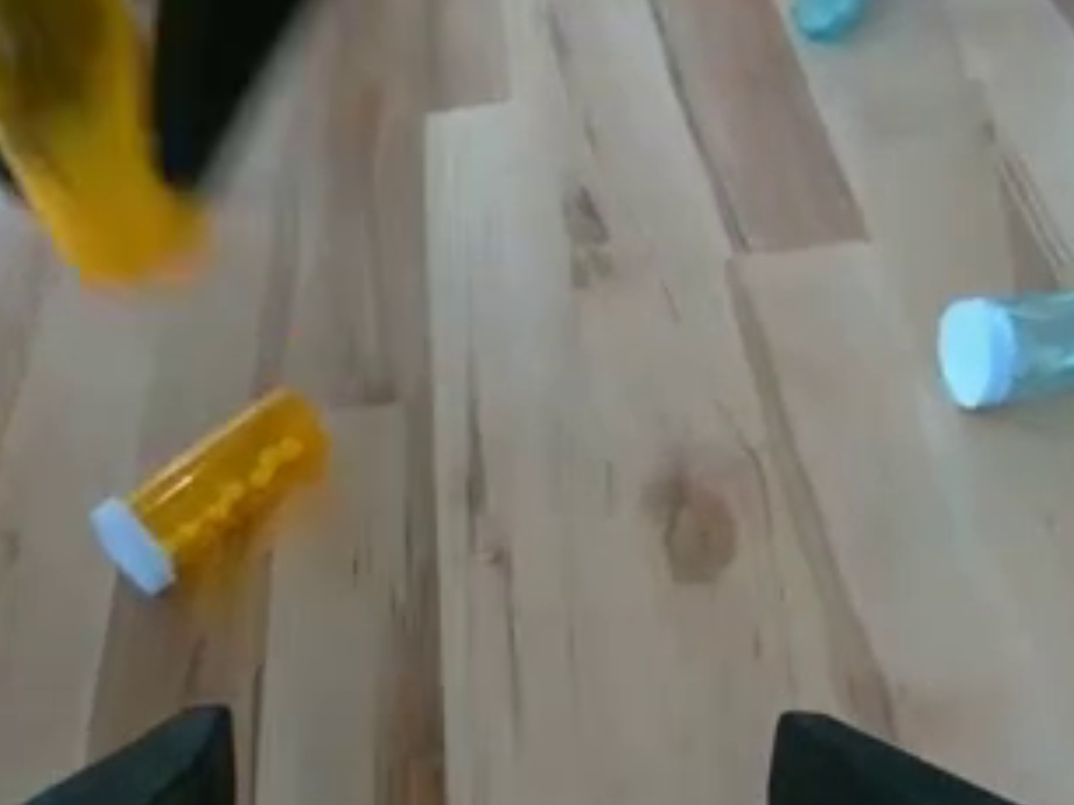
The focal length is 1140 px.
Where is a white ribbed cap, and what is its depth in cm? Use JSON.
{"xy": [970, 330], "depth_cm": 28.4}
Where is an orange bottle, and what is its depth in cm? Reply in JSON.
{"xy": [225, 484], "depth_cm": 30.8}
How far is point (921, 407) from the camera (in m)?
0.298
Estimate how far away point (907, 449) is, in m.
0.291
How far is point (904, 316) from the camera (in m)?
0.319
